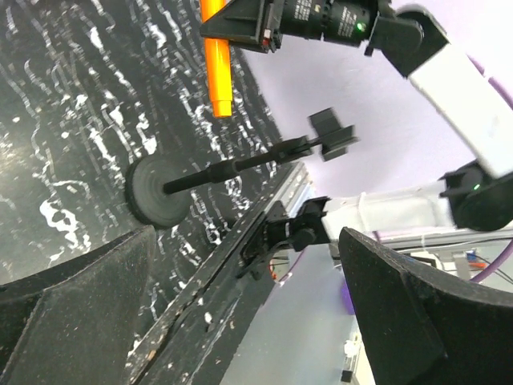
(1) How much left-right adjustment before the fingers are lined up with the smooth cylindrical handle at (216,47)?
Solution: 0.04m left
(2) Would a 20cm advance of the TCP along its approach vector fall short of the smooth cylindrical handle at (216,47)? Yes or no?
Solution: yes
